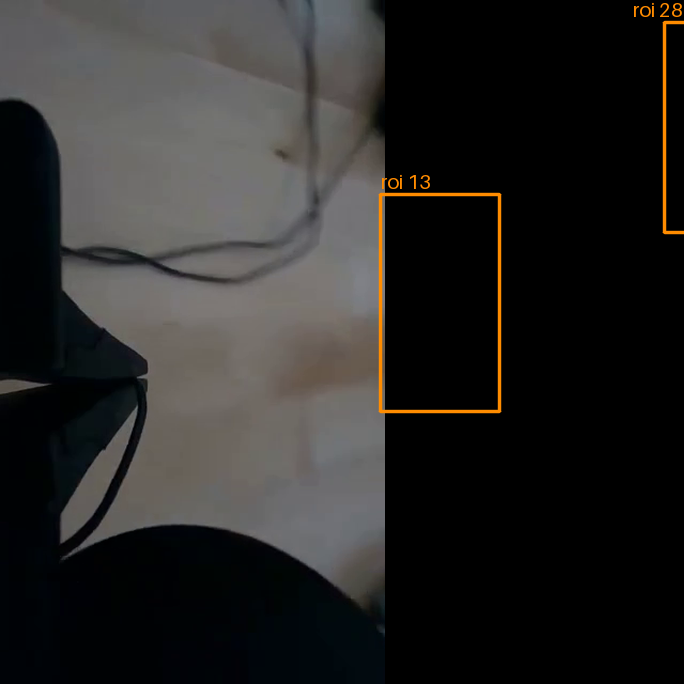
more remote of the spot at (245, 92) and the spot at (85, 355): The spot at (245, 92)
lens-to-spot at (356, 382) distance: 21.7 centimetres
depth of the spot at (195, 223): 16.9 centimetres
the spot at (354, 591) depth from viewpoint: 21.6 centimetres
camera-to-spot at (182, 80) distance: 16.6 centimetres
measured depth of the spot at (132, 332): 15.5 centimetres
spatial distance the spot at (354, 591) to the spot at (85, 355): 24.6 centimetres
